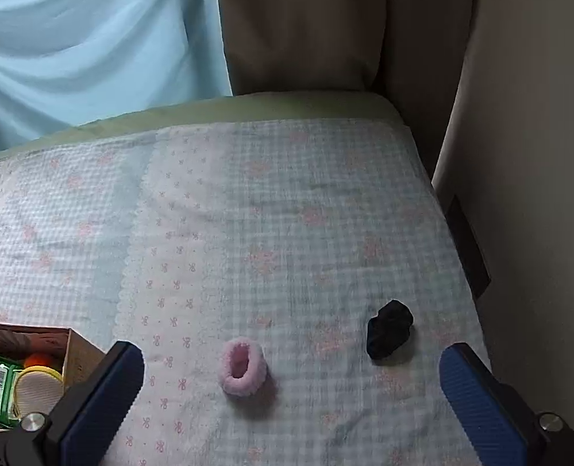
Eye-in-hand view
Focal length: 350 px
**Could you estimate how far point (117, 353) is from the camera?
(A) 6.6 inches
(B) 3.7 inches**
(B)

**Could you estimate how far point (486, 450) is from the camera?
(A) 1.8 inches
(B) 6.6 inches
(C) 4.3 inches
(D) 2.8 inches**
(D)

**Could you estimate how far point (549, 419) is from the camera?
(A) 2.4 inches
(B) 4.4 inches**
(A)

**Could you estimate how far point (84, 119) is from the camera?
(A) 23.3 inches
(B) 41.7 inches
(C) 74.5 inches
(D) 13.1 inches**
(B)

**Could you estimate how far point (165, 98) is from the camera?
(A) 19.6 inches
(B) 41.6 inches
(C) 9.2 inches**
(B)

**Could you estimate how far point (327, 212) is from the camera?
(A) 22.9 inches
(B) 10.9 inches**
(A)

